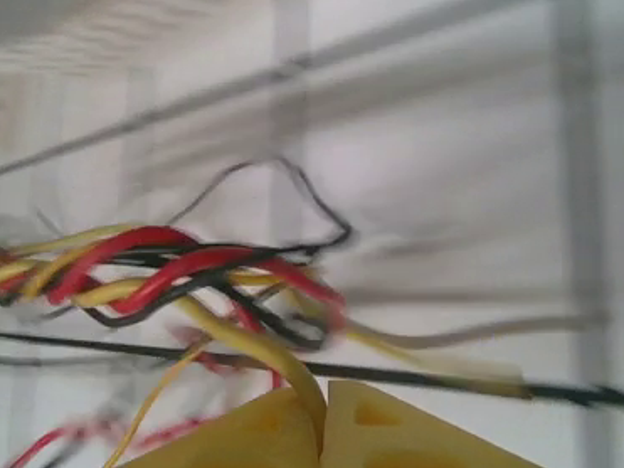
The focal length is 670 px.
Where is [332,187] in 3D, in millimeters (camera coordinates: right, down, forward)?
(6, -15, 210)

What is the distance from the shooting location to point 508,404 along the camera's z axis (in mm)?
162

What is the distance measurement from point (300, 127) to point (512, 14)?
8.0 cm

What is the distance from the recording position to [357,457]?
0.07 meters

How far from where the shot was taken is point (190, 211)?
26.4 centimetres

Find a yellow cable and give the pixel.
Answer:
(280,361)

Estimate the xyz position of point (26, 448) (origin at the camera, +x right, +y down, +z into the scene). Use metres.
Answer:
(-0.147, 0.109, 0.347)

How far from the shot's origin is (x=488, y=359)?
0.547 ft

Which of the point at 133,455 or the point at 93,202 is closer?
the point at 133,455

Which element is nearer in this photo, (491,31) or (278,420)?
(278,420)

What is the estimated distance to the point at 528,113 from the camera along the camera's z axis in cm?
16.4

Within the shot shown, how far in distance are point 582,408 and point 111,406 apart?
20.6 centimetres

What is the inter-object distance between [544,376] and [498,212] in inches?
1.59

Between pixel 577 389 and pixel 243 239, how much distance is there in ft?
0.41

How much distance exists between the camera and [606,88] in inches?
5.95

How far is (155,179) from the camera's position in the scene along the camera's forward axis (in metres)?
0.28

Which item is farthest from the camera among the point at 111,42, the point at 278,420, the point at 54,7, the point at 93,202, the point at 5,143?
the point at 5,143

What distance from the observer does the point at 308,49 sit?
0.734ft
